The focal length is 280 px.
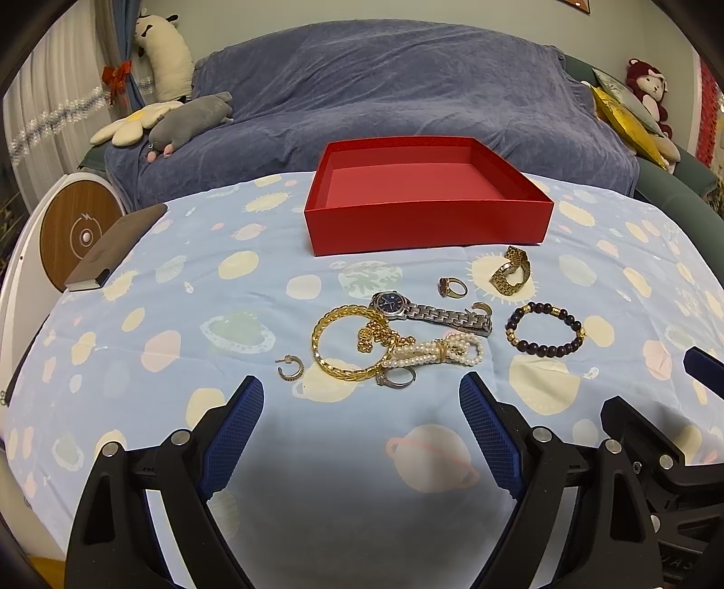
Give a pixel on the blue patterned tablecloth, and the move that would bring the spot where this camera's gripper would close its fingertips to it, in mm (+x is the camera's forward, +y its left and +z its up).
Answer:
(180,344), offset (68, 154, 2)

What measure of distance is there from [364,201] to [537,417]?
0.296m

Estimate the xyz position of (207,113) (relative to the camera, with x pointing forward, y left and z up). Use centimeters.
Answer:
(86.0, 67.7, 82.5)

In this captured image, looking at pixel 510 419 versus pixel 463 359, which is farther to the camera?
pixel 463 359

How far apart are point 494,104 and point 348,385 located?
1209 millimetres

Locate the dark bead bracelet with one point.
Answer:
(545, 328)

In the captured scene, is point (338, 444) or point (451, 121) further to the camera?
point (451, 121)

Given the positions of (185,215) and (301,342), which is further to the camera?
(185,215)

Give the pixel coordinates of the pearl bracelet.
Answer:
(434, 354)

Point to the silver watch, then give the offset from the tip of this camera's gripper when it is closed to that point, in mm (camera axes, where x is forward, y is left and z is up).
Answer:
(430, 312), offset (71, -49, 29)

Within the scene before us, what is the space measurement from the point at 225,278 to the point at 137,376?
129 mm

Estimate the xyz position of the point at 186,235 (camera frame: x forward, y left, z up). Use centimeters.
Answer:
(32.3, 24.4, 9.5)

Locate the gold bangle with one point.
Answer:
(345, 341)

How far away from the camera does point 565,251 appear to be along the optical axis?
24.8cm

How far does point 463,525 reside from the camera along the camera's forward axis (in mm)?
105

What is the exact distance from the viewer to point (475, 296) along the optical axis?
21.3 cm

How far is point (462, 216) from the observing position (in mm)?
231

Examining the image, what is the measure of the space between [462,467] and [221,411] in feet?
0.407

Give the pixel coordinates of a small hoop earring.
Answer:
(289,367)

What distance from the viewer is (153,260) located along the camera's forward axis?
295 millimetres

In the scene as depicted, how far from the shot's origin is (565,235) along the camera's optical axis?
0.869 feet

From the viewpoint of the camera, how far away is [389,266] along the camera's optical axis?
9.53 inches

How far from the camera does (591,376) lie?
0.491ft
